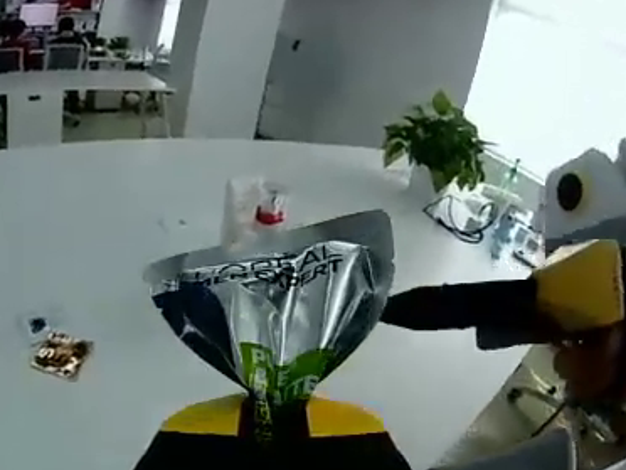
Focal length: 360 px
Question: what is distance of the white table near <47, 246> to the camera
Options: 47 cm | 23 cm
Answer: 47 cm

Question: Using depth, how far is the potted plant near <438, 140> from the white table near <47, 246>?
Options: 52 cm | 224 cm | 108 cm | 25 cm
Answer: 108 cm

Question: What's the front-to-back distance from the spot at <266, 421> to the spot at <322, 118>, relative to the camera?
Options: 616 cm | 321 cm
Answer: 321 cm

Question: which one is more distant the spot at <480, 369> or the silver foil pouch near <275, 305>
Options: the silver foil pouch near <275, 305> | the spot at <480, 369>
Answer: the spot at <480, 369>

